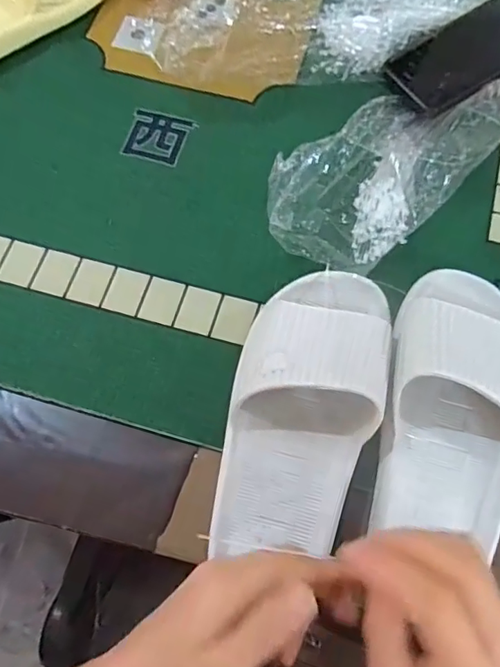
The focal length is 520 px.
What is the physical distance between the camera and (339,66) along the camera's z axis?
518mm

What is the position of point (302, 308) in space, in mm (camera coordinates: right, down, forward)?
(40, -17, 385)

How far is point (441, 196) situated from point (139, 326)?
10.72 inches

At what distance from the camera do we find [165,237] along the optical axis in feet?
1.68

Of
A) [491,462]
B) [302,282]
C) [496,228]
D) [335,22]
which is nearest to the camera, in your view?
[491,462]

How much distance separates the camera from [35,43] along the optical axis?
21.63 inches

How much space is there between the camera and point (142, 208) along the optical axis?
51.6cm

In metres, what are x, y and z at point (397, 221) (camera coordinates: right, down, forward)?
(0.121, -0.089, 0.430)

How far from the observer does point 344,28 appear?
20.39 inches

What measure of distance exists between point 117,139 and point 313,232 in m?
0.23

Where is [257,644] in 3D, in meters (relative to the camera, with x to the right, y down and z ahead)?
(0.004, 0.141, 0.222)

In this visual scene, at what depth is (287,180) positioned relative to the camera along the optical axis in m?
0.41

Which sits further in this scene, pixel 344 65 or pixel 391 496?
pixel 344 65

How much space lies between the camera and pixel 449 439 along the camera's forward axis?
348mm

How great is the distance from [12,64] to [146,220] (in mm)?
205

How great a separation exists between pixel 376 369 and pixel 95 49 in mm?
437

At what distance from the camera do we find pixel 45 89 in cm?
53.1

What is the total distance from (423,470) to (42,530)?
939mm

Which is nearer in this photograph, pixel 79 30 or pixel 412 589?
pixel 412 589

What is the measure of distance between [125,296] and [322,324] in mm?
168

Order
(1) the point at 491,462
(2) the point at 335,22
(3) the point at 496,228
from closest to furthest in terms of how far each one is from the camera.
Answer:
1. (1) the point at 491,462
2. (3) the point at 496,228
3. (2) the point at 335,22

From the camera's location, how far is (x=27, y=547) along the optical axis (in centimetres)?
103.0

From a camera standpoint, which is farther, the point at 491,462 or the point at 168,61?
the point at 168,61
